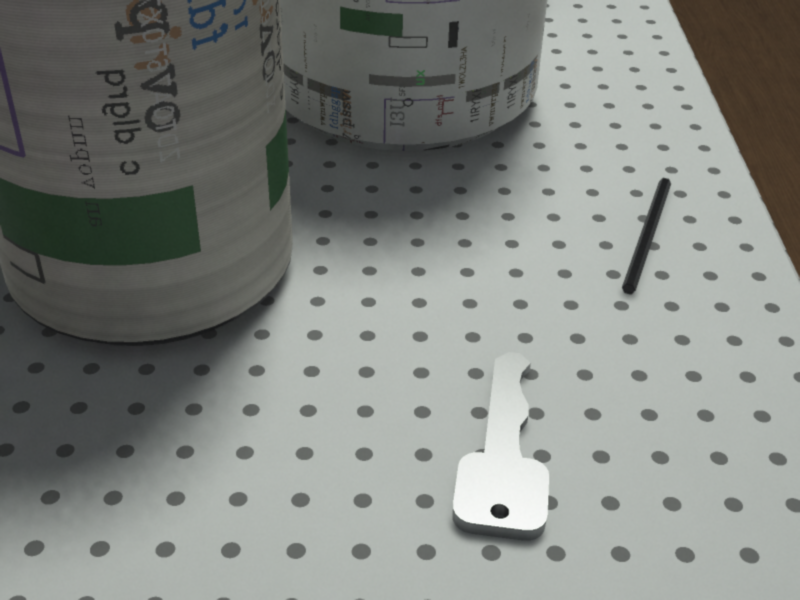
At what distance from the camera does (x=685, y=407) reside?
0.247 meters

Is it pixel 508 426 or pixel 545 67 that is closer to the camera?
pixel 508 426

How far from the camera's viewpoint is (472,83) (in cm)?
31.4

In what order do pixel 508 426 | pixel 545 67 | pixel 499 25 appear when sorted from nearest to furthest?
pixel 508 426
pixel 499 25
pixel 545 67

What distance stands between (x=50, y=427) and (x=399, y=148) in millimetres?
140

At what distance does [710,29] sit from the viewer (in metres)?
2.382

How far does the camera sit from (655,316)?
0.891ft

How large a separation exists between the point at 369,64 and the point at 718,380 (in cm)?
13.2

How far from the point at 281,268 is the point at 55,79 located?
81 mm

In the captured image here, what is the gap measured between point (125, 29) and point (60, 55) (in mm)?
14

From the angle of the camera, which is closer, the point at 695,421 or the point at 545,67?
the point at 695,421

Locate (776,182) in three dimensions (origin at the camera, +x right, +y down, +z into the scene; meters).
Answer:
(0.671, -0.209, 1.904)

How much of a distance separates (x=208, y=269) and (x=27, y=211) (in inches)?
1.63

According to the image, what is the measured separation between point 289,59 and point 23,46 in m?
0.125

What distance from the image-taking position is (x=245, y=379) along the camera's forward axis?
0.251 metres

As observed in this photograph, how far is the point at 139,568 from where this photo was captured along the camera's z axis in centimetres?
20.9

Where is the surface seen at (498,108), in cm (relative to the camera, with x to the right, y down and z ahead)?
(3.0, -5.8, 32.6)

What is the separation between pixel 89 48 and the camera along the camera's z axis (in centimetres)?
20.5

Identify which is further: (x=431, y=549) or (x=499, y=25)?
(x=499, y=25)

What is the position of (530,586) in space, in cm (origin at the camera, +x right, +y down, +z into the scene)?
(2.5, 5.6, 20.8)

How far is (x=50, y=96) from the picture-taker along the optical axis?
21.1cm

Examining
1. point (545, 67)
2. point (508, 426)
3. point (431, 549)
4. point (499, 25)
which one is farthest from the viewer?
point (545, 67)

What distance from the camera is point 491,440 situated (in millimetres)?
233
